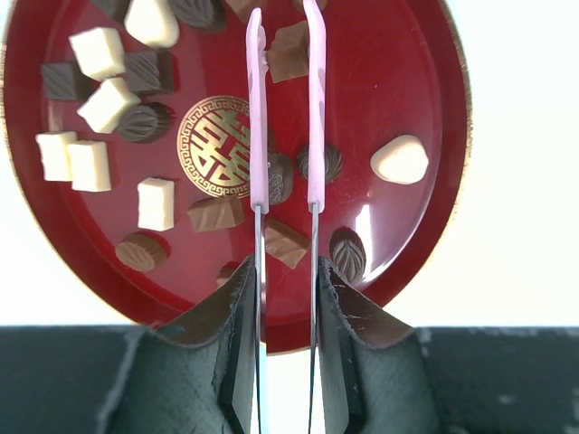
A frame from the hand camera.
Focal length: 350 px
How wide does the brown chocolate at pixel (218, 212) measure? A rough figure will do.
1 inch
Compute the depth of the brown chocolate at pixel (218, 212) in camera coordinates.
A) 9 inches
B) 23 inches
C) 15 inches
A
